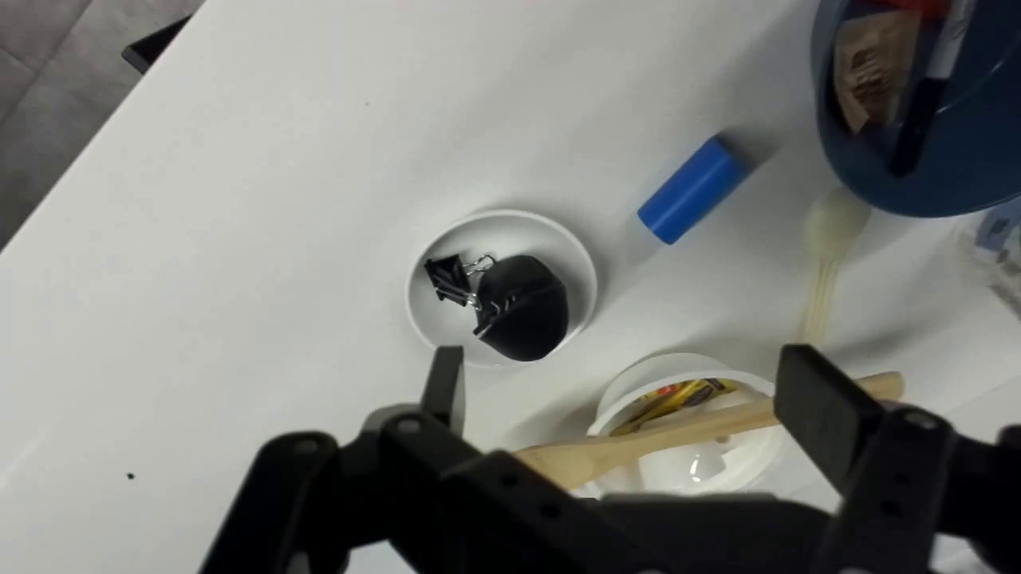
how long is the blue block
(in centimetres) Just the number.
5.9
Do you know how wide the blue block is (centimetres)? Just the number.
2.9
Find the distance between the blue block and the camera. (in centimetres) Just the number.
32.6
